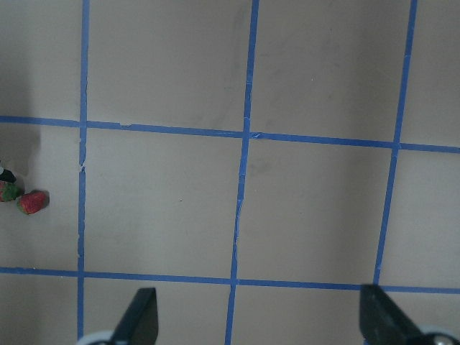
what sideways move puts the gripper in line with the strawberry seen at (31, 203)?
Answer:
The sideways correction needed to align the end effector with the strawberry seen at (31, 203) is 30.5 cm left.
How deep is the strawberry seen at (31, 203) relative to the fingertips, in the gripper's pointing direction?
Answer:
The strawberry seen at (31, 203) lies ahead of the gripper tips, along the gripper axis, by 31.9 cm.
